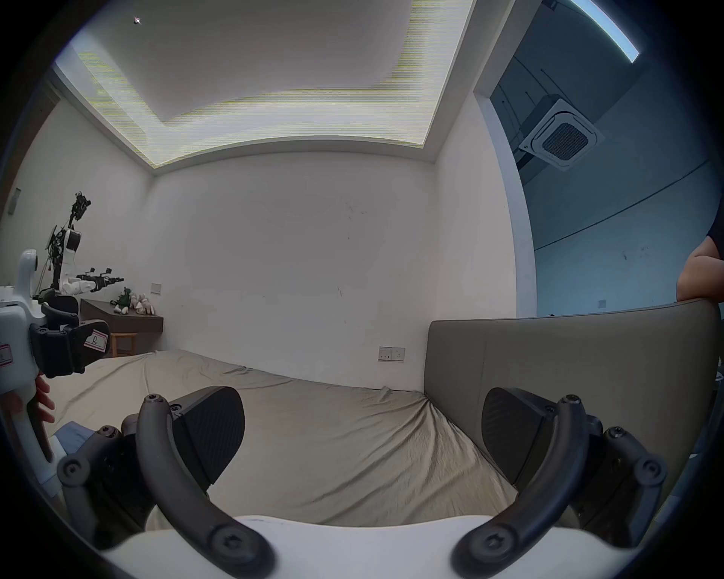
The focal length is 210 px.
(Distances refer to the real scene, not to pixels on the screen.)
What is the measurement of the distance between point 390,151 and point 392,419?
197.0cm

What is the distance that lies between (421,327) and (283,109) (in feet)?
6.907

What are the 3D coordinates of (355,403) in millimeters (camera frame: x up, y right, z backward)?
(-630, -36, -1085)

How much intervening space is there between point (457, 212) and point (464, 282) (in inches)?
18.16

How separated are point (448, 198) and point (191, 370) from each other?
2.086 metres

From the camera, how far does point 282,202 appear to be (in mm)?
1573

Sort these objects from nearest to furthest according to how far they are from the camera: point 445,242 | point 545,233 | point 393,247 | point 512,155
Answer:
1. point 512,155
2. point 445,242
3. point 393,247
4. point 545,233

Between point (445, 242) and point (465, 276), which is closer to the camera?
point (465, 276)

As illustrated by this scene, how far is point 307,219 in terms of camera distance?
1554 millimetres

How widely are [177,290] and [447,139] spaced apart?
259.0 centimetres

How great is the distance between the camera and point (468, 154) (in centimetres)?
100.6

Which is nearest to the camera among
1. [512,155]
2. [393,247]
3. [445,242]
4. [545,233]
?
[512,155]

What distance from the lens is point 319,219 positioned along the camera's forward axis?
1.555 meters

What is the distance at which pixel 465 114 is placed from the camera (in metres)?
0.962

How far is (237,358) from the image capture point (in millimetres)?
1396

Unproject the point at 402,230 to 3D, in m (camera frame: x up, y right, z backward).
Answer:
(0.451, 0.306, -1.557)

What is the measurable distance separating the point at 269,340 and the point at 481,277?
139.6 centimetres

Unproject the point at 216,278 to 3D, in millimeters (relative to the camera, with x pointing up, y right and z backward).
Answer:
(94, -1174, -1473)

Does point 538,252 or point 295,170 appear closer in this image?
point 295,170

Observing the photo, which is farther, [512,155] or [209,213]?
[209,213]

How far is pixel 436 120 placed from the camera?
1.184m

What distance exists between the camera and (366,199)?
1.588 metres

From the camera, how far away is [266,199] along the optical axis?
1.574 m
